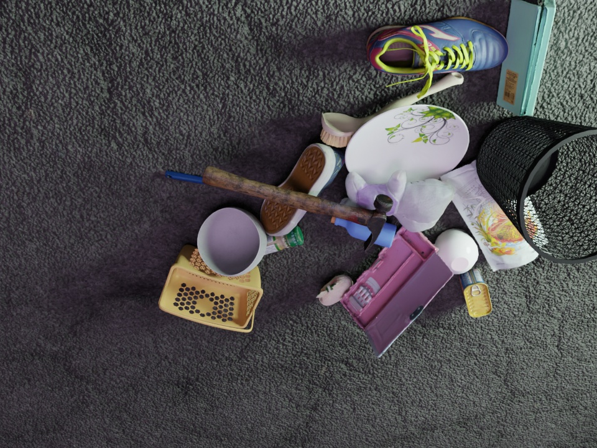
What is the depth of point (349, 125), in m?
0.978
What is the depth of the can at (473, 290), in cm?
127.1
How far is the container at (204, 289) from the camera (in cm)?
115.1
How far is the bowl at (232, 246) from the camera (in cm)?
112.2
